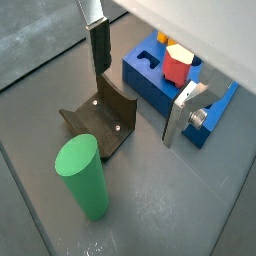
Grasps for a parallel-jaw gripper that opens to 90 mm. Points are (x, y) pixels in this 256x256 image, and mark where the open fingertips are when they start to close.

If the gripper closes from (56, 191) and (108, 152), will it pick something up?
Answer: Yes

